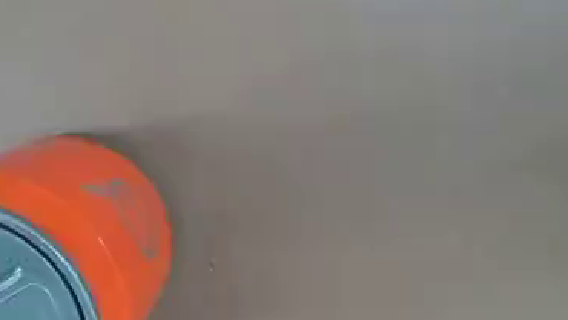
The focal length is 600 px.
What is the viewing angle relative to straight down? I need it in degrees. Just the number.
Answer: 9
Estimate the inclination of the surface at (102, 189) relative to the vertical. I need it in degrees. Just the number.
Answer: 0
